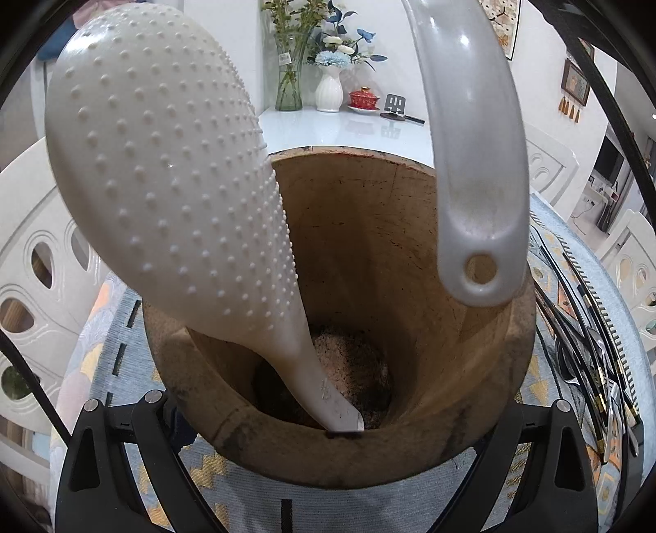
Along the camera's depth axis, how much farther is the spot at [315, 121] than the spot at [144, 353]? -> Approx. 436 millimetres
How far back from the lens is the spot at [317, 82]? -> Approx. 644 millimetres
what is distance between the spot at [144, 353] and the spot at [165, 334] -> Approx. 125 millimetres
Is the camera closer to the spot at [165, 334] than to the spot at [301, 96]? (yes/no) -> Yes
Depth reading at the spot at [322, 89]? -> Approx. 636 millimetres
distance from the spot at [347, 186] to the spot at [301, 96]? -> Approx. 771 millimetres
